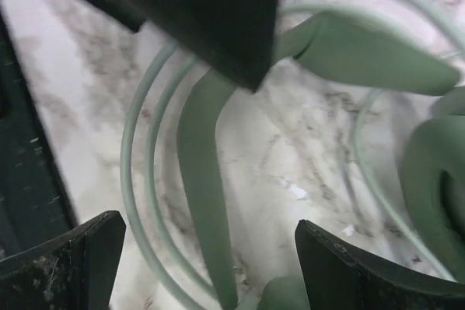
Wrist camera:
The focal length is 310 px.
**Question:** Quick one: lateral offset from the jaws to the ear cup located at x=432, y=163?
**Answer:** It comes to 12.2 cm to the right.

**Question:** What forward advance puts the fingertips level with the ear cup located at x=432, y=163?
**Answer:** About 3.4 cm, forward only.

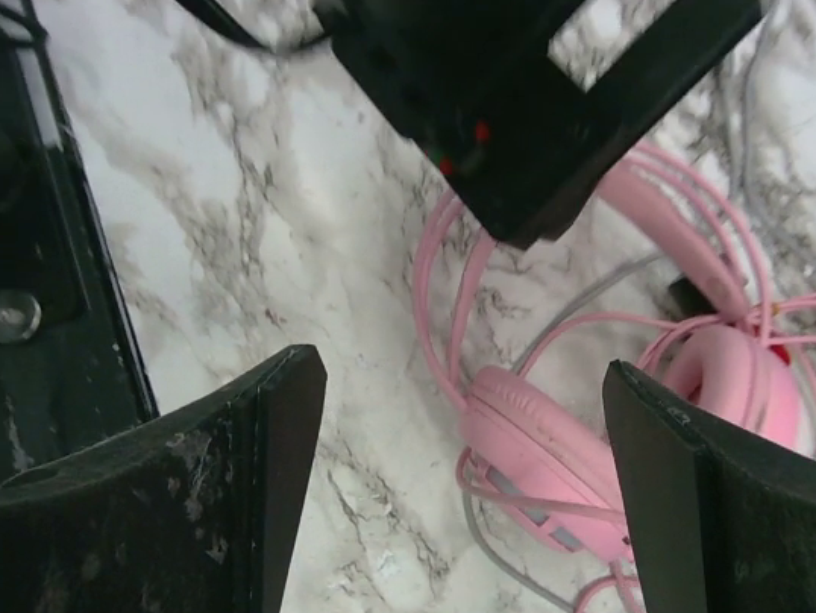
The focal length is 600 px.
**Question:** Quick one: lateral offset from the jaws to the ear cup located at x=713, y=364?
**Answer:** It comes to 11.8 cm to the right.

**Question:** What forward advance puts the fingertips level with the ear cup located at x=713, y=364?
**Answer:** About 7.8 cm, forward only.

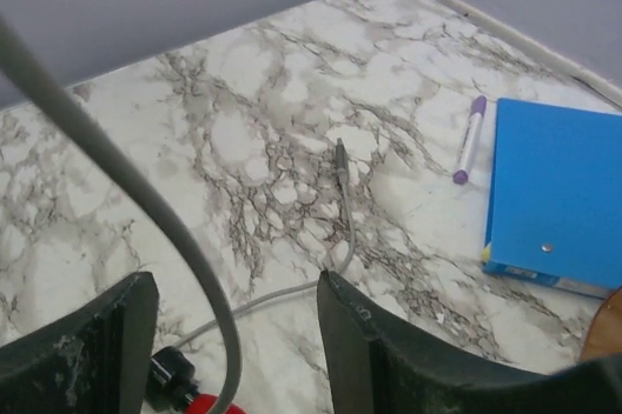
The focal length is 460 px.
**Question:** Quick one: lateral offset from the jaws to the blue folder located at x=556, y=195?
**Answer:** It comes to 26.8 cm to the right.

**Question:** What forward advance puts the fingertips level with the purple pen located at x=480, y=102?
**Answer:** About 32.3 cm, forward only.

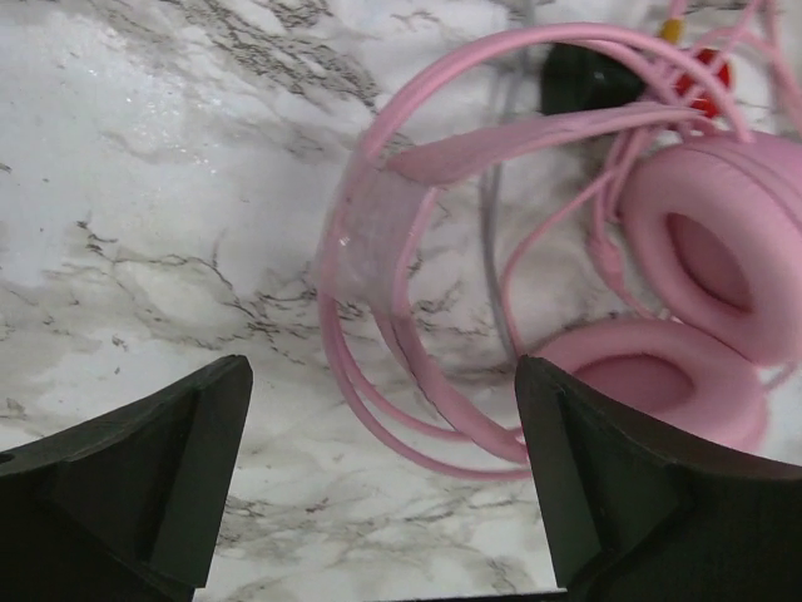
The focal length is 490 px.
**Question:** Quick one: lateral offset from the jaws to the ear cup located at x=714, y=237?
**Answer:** It comes to 13.6 cm to the right.

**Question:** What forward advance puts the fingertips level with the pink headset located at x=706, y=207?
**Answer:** About 6.7 cm, forward only.

